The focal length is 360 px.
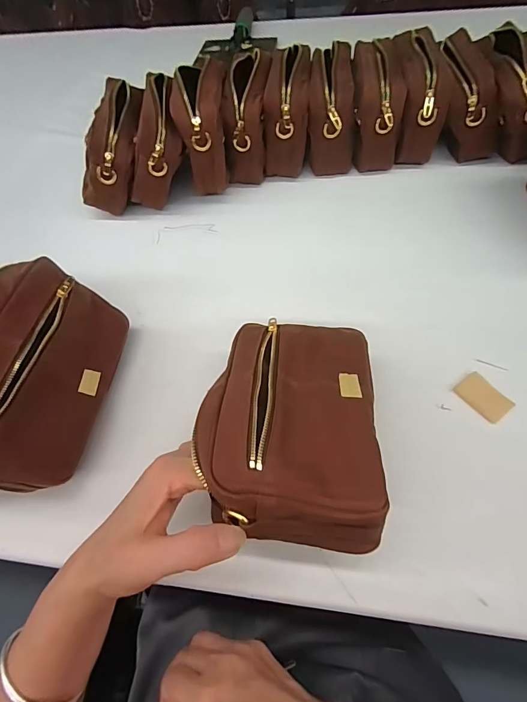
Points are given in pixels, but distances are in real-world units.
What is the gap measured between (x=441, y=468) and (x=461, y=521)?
0.043 metres

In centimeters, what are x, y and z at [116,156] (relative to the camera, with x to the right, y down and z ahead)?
(-19.3, -25.7, 47.6)

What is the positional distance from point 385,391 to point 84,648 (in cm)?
31.3

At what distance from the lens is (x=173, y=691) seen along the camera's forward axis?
0.814 ft

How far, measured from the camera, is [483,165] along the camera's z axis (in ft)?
1.796

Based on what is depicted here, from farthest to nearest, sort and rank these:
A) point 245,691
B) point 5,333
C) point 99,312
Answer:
1. point 99,312
2. point 5,333
3. point 245,691

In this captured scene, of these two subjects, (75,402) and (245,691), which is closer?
(245,691)

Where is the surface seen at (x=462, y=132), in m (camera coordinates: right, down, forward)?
(0.284, -0.311, 0.516)

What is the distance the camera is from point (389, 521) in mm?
308

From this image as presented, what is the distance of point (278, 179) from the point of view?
1.899ft

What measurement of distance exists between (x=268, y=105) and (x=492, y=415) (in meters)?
0.467

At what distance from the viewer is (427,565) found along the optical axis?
285 millimetres

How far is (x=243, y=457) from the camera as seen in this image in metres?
0.220

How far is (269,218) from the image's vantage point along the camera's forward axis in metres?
0.536

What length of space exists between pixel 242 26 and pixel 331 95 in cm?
62.5

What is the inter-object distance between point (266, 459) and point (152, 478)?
77mm

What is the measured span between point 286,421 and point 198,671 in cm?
18.6

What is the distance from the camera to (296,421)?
0.782 feet

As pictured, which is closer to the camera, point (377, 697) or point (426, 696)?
point (377, 697)

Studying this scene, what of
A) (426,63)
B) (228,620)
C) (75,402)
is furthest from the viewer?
(426,63)

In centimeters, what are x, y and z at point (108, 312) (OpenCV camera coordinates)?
(-16.3, -4.1, 38.2)

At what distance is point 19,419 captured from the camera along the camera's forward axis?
0.281 meters

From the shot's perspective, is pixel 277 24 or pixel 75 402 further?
pixel 277 24
